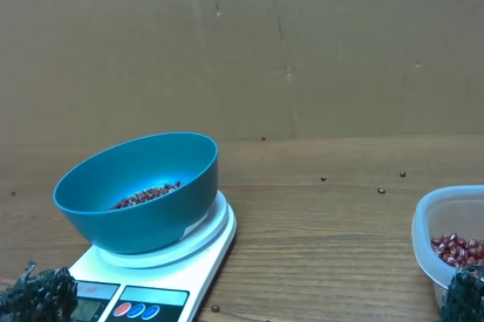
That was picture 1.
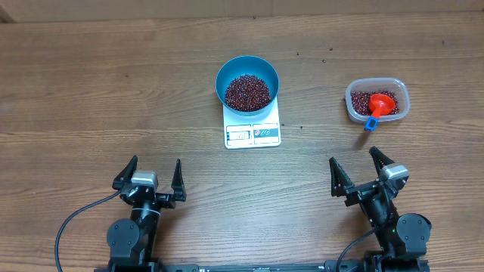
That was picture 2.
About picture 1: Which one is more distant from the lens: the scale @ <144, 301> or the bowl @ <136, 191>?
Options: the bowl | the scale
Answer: the bowl
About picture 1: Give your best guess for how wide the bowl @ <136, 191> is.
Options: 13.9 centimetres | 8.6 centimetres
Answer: 13.9 centimetres
